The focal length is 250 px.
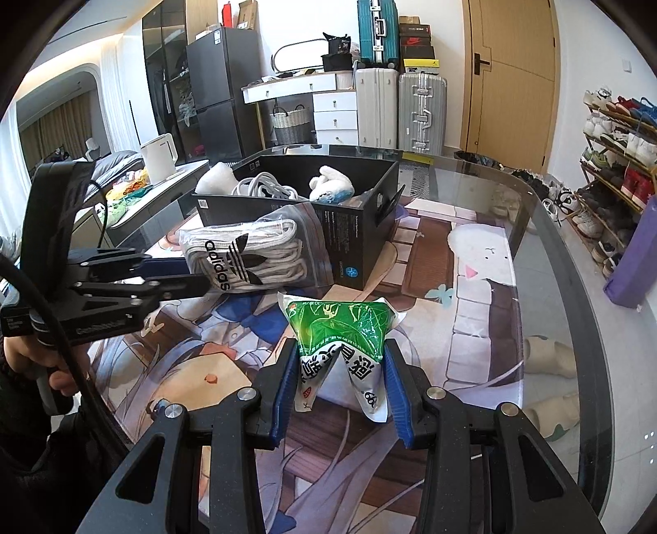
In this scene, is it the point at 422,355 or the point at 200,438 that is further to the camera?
the point at 422,355

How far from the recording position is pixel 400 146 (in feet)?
5.48

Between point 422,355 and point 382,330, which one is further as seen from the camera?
point 422,355

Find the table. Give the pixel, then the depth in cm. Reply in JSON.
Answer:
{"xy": [472, 296], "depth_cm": 19.6}

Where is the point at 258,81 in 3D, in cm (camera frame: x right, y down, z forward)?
(-72.0, -176.1, 157.3)

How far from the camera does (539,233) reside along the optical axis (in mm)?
278

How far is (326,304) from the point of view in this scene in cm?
13.3

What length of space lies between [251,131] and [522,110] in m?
2.53

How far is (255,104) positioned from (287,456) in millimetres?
2576

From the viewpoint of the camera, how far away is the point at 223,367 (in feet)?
0.53

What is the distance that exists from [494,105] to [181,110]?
310.7cm

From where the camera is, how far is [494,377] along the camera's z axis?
0.14 metres

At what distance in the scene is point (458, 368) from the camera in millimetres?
152

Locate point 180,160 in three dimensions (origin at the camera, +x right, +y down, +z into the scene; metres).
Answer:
(-1.953, -1.503, 2.328)

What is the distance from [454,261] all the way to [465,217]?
0.338 ft

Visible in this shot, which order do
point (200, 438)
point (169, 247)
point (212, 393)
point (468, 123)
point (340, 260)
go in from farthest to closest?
point (468, 123)
point (169, 247)
point (340, 260)
point (212, 393)
point (200, 438)

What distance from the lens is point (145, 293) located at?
0.13 metres

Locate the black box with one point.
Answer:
(296, 193)

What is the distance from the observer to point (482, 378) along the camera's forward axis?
5.64 inches

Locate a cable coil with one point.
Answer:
[263,187]
